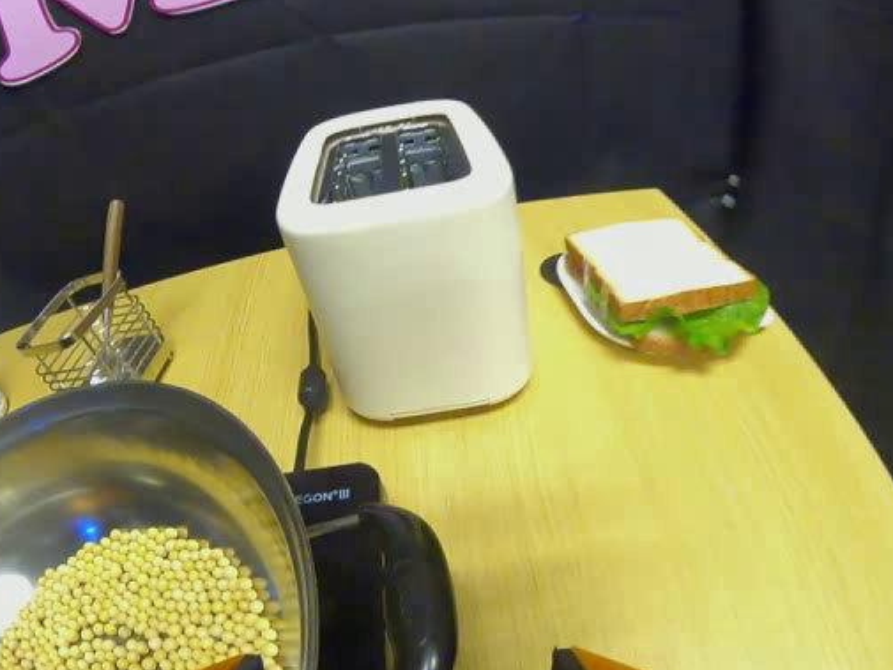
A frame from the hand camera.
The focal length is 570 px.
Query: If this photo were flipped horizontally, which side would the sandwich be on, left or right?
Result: left
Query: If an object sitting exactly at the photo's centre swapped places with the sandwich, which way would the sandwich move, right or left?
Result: left
